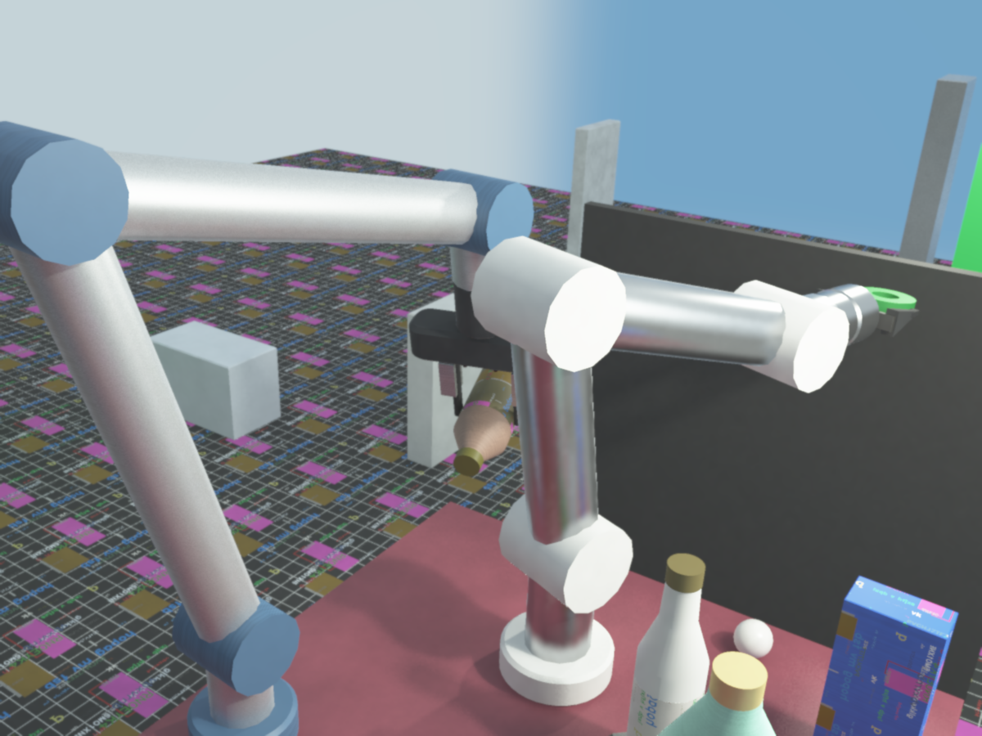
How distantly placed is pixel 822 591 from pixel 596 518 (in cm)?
67.5

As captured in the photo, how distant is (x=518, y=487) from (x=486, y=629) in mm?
1623

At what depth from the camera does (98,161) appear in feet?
1.850

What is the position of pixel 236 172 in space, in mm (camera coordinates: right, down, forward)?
(-180, -138, 669)

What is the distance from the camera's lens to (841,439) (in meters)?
1.305

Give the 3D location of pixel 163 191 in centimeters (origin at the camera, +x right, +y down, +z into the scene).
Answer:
(-21.4, -11.5, 61.7)

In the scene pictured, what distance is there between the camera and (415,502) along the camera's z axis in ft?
8.394

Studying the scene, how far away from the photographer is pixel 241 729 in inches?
33.05

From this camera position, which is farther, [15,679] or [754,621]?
[15,679]

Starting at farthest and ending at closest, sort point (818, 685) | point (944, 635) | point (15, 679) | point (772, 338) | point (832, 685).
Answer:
point (15, 679)
point (818, 685)
point (772, 338)
point (832, 685)
point (944, 635)

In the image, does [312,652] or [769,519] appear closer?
[312,652]

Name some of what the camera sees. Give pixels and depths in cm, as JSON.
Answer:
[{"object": "ball", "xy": [753, 638], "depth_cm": 98.2}]

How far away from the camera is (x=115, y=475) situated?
2628 mm

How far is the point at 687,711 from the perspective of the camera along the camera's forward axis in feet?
1.831

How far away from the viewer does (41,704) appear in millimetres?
1840

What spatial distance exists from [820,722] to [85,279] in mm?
719

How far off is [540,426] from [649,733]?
27.5 centimetres

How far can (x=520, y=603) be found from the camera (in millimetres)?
1072
